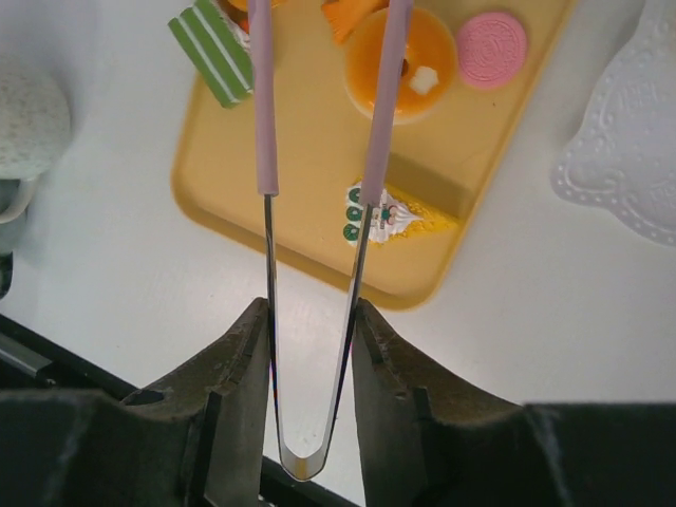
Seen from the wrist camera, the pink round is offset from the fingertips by 11.0 centimetres right.
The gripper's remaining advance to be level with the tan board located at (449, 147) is 16.4 centimetres.
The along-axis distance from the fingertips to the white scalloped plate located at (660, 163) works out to 13.0 centimetres.
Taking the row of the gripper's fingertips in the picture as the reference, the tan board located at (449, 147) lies above it.
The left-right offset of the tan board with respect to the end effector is 9.0 centimetres right.
